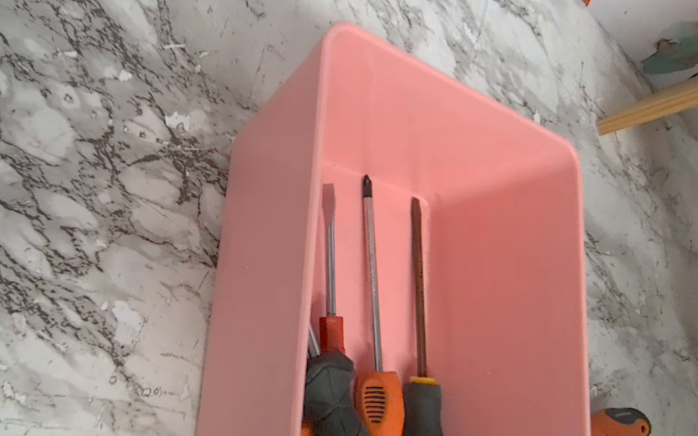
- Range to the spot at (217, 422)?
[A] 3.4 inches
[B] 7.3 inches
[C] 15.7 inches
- B
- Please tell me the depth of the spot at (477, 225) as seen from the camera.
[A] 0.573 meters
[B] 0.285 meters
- B
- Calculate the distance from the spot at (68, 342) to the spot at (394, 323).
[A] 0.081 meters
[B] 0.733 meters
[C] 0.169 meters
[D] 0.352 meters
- C
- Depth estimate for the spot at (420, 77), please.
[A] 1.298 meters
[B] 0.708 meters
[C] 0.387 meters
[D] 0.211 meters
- D
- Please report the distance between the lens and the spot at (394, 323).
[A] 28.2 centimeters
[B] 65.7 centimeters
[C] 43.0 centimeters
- A
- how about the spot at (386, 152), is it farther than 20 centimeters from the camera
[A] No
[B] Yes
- B
